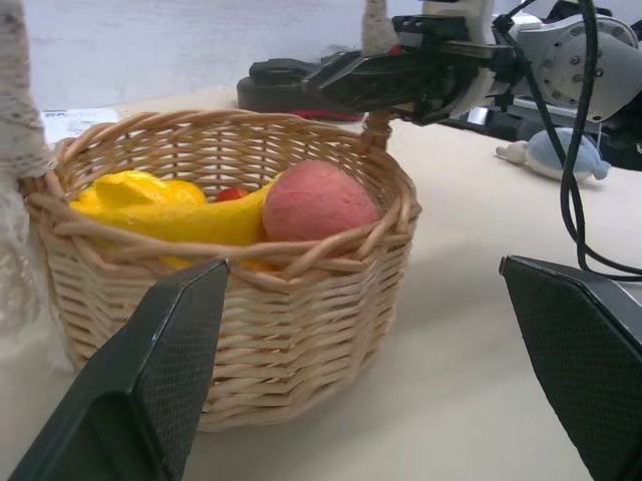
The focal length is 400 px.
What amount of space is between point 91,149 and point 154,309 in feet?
0.694

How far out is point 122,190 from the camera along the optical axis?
0.220 m

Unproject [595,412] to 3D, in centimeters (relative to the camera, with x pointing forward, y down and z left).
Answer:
(6.7, 2.9, -4.7)

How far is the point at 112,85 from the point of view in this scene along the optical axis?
0.680 m

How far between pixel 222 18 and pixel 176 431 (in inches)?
34.47

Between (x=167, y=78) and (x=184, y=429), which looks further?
(x=167, y=78)

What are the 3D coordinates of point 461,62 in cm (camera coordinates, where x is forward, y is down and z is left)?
(22.7, -10.4, -8.1)

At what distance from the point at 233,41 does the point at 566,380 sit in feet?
2.924

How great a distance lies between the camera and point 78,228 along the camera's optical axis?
0.478 feet

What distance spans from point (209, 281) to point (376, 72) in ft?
0.564

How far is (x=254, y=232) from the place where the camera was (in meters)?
0.219

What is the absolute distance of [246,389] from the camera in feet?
0.594

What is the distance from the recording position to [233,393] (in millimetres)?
182

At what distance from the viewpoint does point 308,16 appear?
3.027 feet

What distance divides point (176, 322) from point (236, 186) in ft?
0.866

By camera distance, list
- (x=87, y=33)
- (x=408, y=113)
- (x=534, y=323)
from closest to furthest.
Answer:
(x=534, y=323), (x=408, y=113), (x=87, y=33)

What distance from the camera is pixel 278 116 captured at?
0.294 meters

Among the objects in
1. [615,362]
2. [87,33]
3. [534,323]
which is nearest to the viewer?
[615,362]

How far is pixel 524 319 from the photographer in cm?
9.1

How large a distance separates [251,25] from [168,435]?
0.916m

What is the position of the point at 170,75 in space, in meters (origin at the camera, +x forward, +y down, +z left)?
(0.748, -0.319, 0.290)

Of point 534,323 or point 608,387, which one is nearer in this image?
point 608,387

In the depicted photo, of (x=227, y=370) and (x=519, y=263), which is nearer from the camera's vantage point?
(x=519, y=263)
